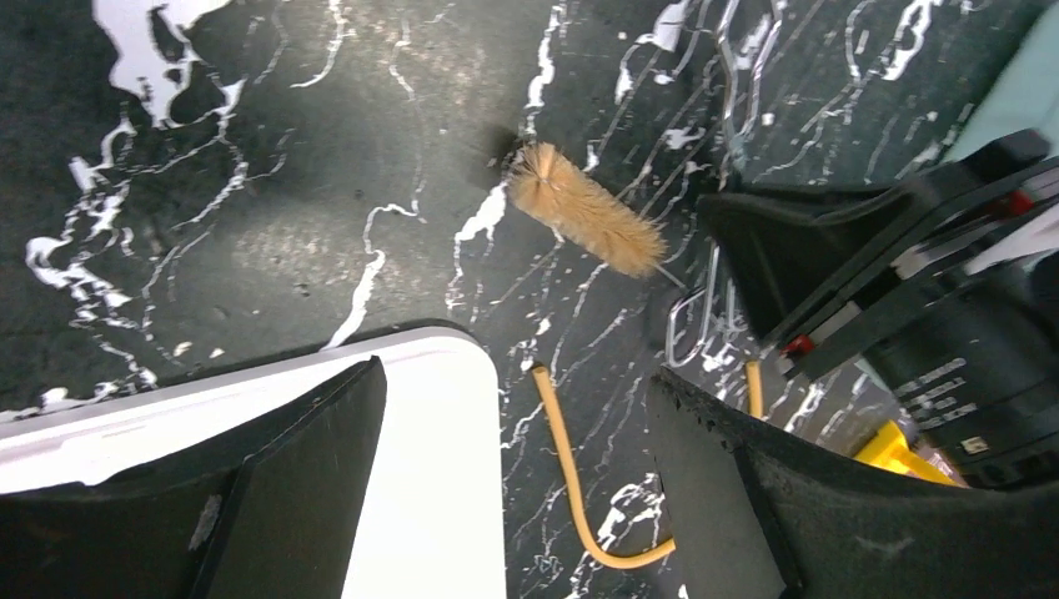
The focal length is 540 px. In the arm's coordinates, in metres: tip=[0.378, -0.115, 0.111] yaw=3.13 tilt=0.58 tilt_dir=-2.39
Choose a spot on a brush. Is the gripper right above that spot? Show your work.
Brush: at (557, 194)
Spot straight below the gripper: (418, 251)
Offset right in the picture ~ 0.055 m
Offset up in the picture ~ 0.023 m
Picture right, in the arm's axes = (cos(yaw), sin(yaw)) = (cos(3.13), sin(3.13)) = (-1.000, 0.012)
Picture up, in the arm's axes = (-sin(yaw), cos(yaw)) = (-0.012, -1.000)
Move = offset right * picture right + offset up * picture up = 0.055 * (-1.000, 0.012) + 0.023 * (-0.012, -1.000) = (-0.055, -0.022) m
New position = tip + move = (0.378, -0.115) + (-0.055, -0.022) = (0.323, -0.137) m
Length of the move = sqrt((-0.055)**2 + (-0.022)**2) = 0.059 m
Lined up (within 0.02 m)? 0.059 >= 0.02, so no
